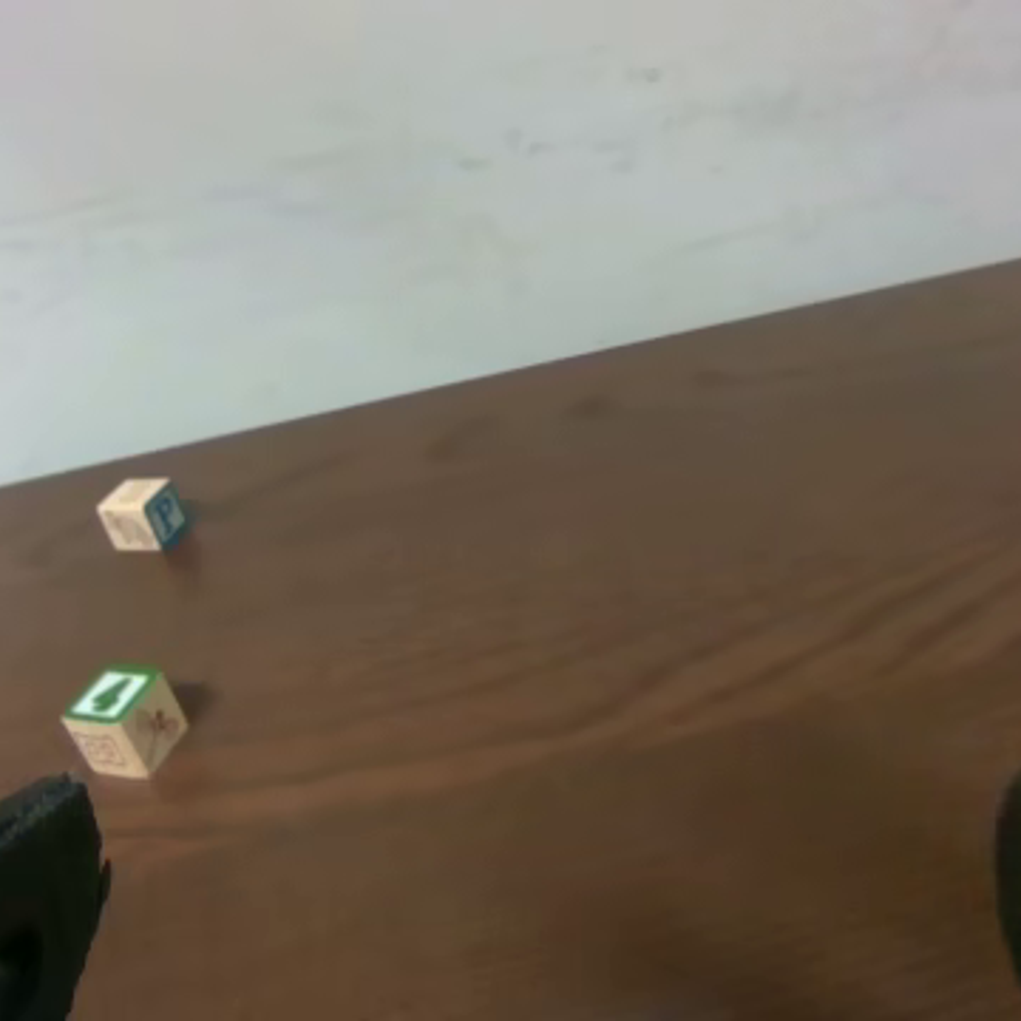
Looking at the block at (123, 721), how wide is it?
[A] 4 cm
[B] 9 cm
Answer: [A]
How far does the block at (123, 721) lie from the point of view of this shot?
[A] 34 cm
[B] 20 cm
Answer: [A]
